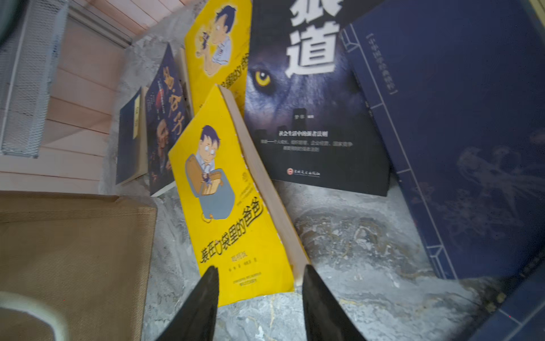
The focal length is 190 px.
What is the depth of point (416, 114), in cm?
13.2
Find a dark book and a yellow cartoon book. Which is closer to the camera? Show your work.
Dark book: at (167, 117), depth ≈ 34.3 cm
Yellow cartoon book: at (218, 34), depth ≈ 28.6 cm
Depths: 28.6 < 34.3
Answer: yellow cartoon book
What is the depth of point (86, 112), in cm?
53.3
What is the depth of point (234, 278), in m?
0.20
